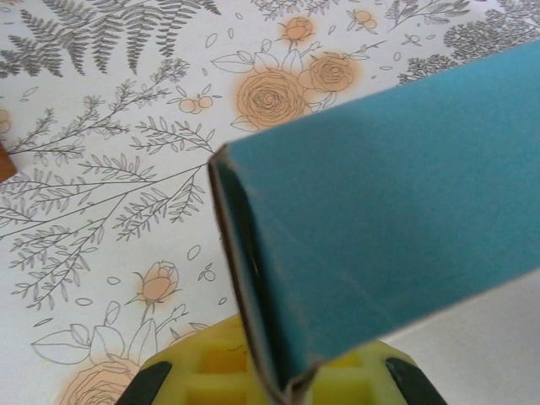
**Question:** Can you tell how far the spot at x=388, y=78 is from the camera?
(A) 199 mm
(B) 405 mm
**Answer:** A

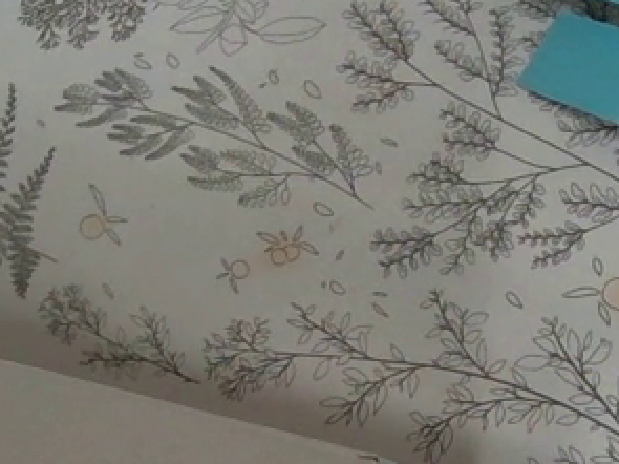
**Question:** Can you tell how far the spot at x=49, y=51 is from the camera?
(A) 169 mm
(B) 61 mm
(C) 102 mm
(D) 281 mm
**Answer:** D

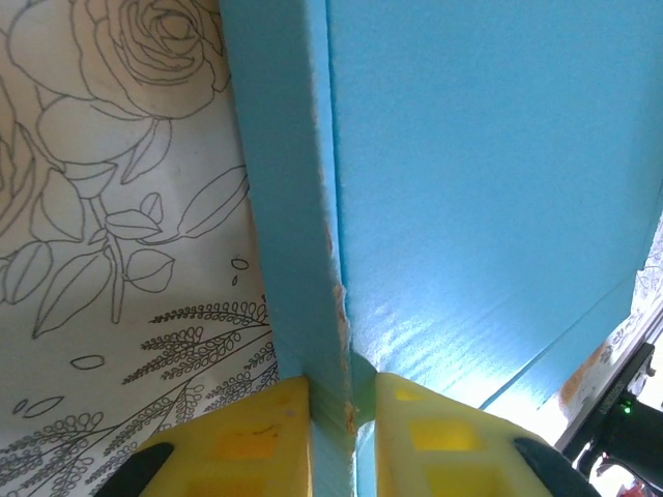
**Question:** Can you tell how far the spot at x=199, y=50 is from the camera?
(A) 339 mm
(B) 122 mm
(C) 73 mm
(D) 203 mm
**Answer:** C

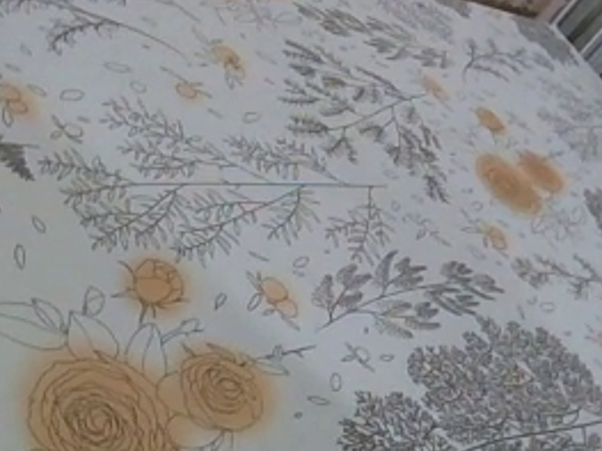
**Question:** Can you tell how far the spot at x=111, y=131 is from the camera?
(A) 54 mm
(B) 97 mm
(C) 309 mm
(D) 173 mm
**Answer:** C

